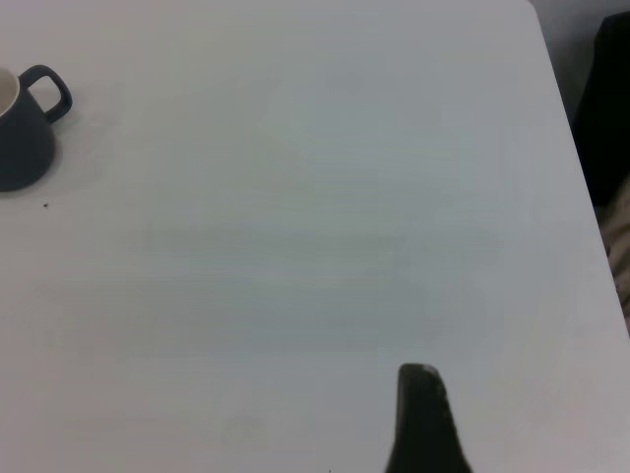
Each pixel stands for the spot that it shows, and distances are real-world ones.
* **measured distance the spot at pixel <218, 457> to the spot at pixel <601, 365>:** 0.307 meters
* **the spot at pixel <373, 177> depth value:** 0.565 meters
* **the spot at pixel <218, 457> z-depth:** 0.442 meters
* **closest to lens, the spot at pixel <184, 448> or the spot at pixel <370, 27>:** The spot at pixel <184, 448>
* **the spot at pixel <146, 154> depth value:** 0.578 meters
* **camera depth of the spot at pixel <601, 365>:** 0.480 meters
